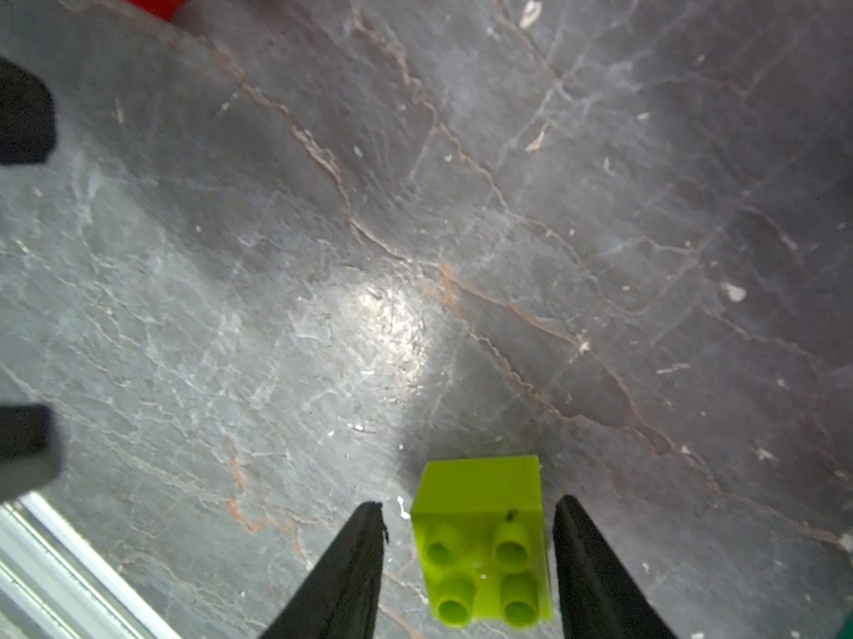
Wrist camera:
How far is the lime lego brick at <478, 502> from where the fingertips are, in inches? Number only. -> 0.6
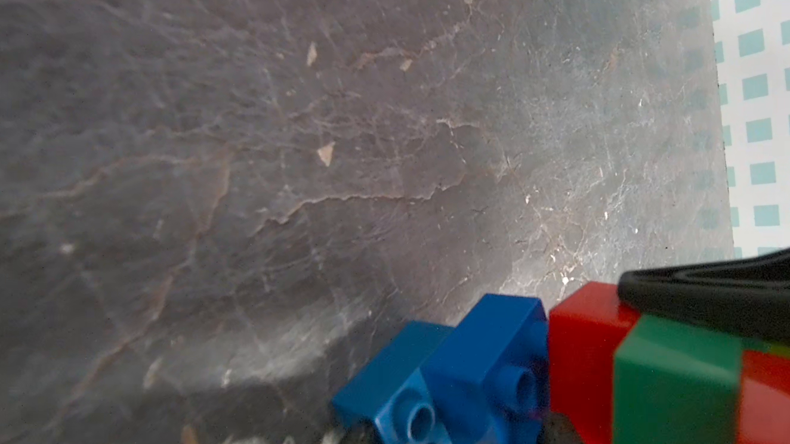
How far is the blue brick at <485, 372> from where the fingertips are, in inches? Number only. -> 0.7
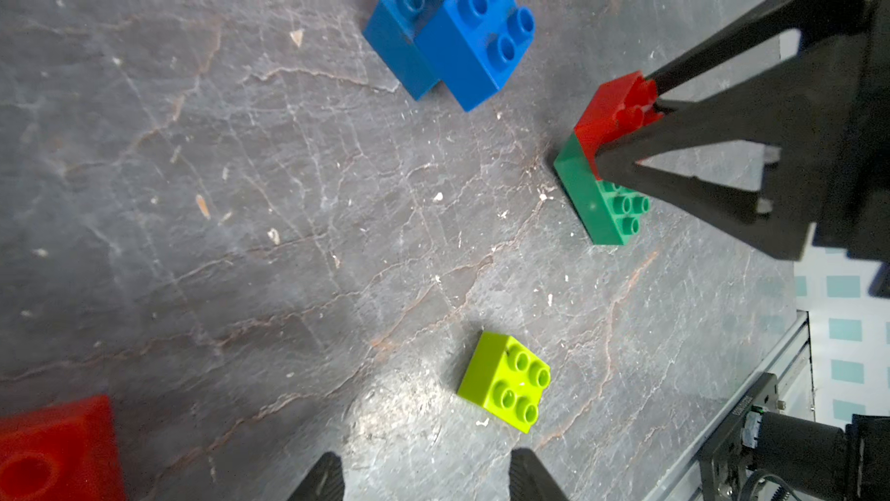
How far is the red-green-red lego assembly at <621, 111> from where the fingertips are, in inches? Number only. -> 6.5
